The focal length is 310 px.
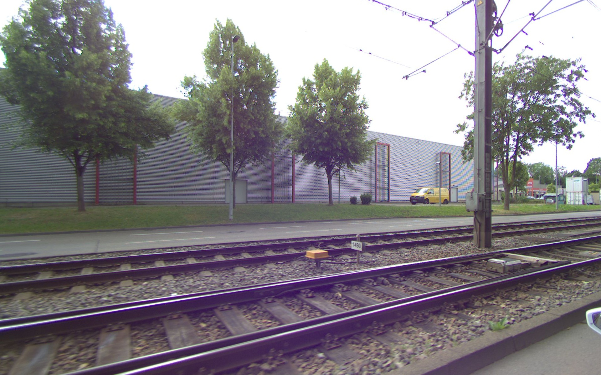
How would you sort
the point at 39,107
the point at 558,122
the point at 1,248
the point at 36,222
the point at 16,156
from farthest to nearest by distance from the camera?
the point at 558,122
the point at 16,156
the point at 39,107
the point at 36,222
the point at 1,248

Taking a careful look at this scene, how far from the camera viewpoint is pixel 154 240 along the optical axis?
9.93m

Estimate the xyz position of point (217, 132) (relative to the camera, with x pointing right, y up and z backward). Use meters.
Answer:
(-5.35, 3.46, -19.20)

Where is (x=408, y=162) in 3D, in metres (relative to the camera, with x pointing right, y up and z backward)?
(15.29, 3.76, -44.55)

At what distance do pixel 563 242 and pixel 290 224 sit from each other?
11367 millimetres

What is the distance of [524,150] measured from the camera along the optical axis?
2902cm

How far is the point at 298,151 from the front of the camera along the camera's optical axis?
27559 mm

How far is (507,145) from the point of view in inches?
1095

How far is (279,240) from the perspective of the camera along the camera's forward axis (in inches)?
330

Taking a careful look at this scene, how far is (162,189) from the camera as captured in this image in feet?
86.5

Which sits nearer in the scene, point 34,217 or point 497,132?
point 34,217

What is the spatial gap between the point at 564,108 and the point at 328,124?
68.7ft

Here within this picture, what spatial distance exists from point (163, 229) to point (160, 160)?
13666 mm

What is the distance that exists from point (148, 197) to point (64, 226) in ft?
35.9

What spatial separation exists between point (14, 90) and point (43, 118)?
8.21 feet

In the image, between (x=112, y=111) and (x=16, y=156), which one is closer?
(x=112, y=111)

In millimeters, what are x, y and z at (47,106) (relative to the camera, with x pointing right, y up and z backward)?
(-12630, 3962, -15242)

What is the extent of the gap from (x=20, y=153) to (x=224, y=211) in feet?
48.8

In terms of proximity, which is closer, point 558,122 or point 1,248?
point 1,248

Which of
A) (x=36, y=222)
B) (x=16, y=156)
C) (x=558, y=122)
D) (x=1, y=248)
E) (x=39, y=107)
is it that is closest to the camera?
(x=1, y=248)

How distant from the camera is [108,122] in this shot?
16755 mm

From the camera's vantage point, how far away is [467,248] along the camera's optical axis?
26.9 feet

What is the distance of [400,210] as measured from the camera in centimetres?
2598
